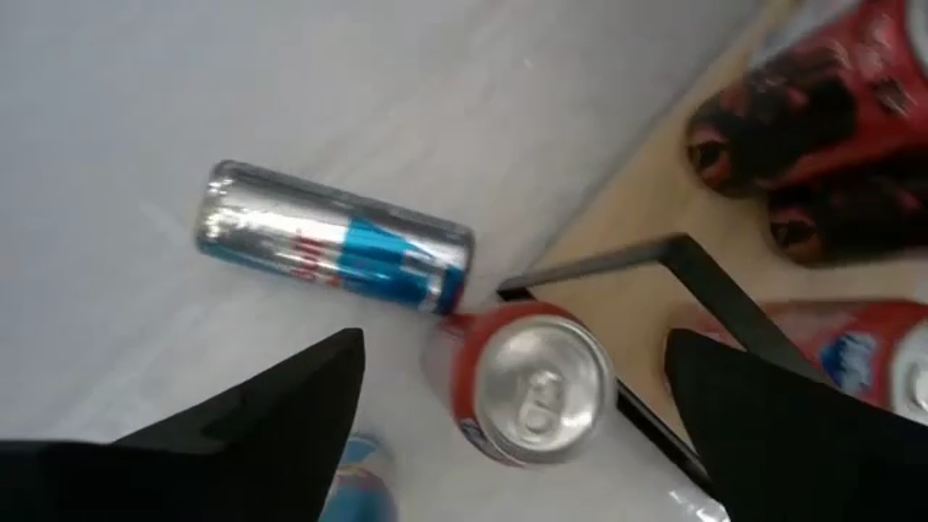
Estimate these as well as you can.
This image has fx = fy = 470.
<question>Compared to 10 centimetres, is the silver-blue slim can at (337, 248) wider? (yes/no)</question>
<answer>No</answer>
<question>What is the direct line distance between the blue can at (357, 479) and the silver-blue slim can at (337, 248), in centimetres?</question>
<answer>10.8 centimetres</answer>
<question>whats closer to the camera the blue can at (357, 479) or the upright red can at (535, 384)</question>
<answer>The upright red can</answer>
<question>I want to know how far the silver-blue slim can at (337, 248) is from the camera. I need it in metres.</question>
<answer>0.235 metres</answer>
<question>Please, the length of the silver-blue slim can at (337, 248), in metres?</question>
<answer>0.138 metres</answer>
